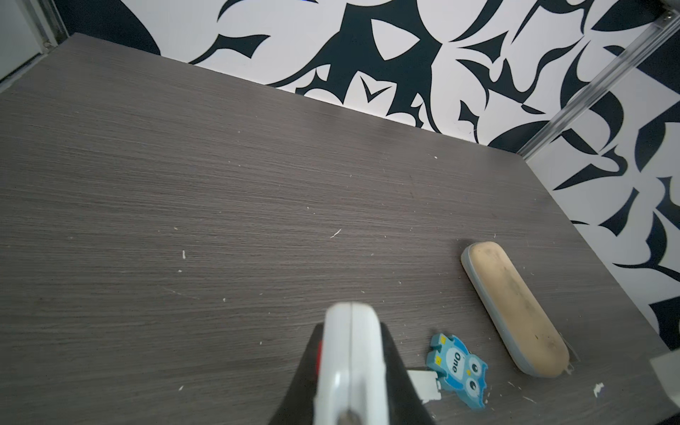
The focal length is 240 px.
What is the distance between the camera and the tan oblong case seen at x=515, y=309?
Roughly 33.3cm

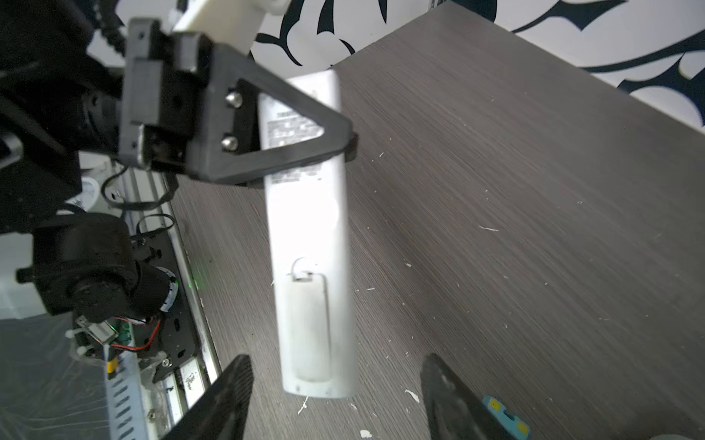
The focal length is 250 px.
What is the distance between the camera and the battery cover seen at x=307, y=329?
Roughly 14.6cm

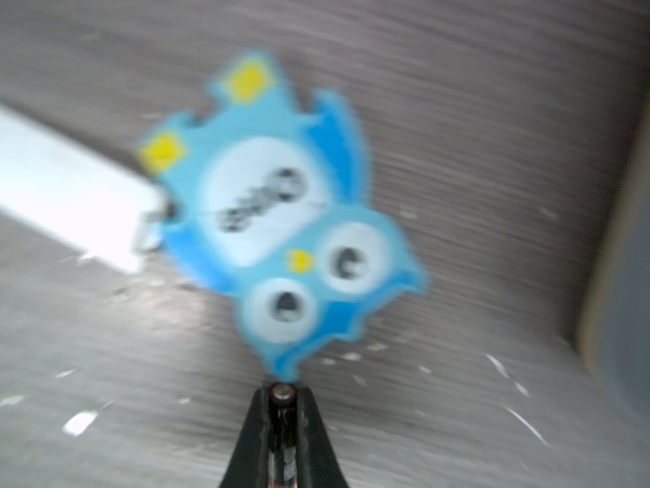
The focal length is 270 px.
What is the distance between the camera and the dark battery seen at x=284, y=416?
Roughly 8.4cm

